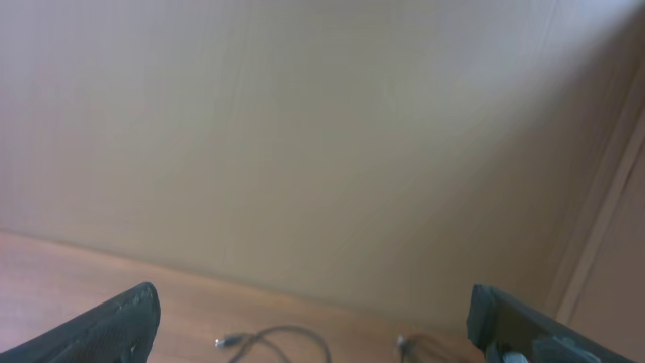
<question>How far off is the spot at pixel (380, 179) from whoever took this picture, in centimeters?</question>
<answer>That's 65.5 centimeters.</answer>
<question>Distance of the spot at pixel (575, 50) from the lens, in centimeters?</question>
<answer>Roughly 59.8 centimeters.</answer>
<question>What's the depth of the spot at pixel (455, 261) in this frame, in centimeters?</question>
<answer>Maybe 68.3 centimeters.</answer>
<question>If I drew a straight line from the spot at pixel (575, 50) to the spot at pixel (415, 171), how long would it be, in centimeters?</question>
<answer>Approximately 36.4 centimeters.</answer>
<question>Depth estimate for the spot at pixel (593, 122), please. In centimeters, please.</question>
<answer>The depth is 61.8 centimeters.</answer>
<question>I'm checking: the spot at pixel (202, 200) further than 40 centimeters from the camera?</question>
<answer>Yes.</answer>
